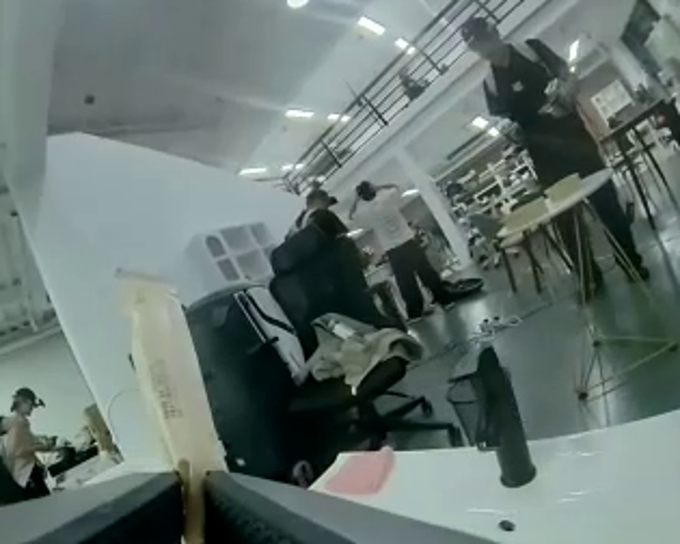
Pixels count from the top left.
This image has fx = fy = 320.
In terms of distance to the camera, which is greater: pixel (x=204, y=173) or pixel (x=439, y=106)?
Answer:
The farther one is pixel (x=439, y=106).
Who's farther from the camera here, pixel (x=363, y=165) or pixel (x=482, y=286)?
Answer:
Pixel (x=363, y=165) is the farther one.
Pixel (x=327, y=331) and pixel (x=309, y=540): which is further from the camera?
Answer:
Looks like pixel (x=327, y=331).
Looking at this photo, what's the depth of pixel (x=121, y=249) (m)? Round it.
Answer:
Close to 2.4 meters.
